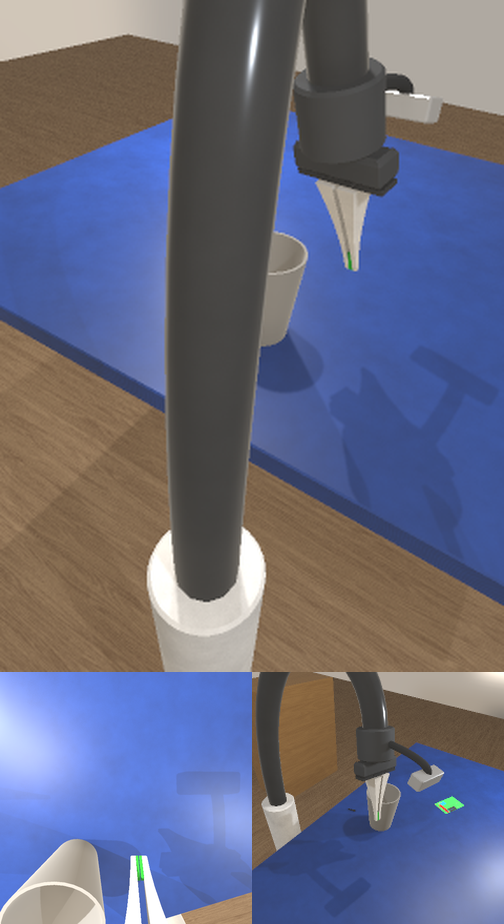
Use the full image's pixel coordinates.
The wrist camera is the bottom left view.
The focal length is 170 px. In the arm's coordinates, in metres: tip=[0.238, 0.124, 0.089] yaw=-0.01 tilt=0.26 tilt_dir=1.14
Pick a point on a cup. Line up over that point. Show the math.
Cup: at (60, 899)
Going straight down, the gripper lands at: (125, 821)
Offset right in the image: about -0.089 m
Offset up in the image: about -0.085 m
Image right, in the arm's axes = (cos(yaw), sin(yaw)) = (cos(-0.01), sin(-0.01)) = (1.000, -0.010)
Image up, in the arm's axes = (-sin(yaw), cos(yaw)) = (0.010, 1.000)
Move = offset right * image right + offset up * image up = -0.089 * (1.000, -0.010) + (-0.085) * (0.010, 1.000) = (-0.090, -0.084) m
Target = tip + move = (0.238, 0.124) + (-0.090, -0.084) = (0.148, 0.040) m
Distance to move = sqrt((-0.090)^2 + (-0.084)^2) = 0.123 m
Lined up already (within 0.02 m)? 0.123 >= 0.02, so no
